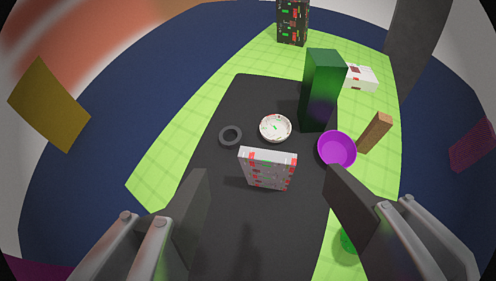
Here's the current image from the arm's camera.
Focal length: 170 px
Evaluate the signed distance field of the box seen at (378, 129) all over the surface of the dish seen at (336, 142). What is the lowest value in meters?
0.006
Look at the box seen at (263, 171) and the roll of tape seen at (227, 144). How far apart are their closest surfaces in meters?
0.070
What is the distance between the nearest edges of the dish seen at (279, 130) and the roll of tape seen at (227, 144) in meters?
0.038
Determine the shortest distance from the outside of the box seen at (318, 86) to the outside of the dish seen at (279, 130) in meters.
0.023
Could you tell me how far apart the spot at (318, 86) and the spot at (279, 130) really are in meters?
0.138
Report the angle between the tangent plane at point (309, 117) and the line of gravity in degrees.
0
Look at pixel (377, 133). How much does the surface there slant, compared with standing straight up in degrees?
0
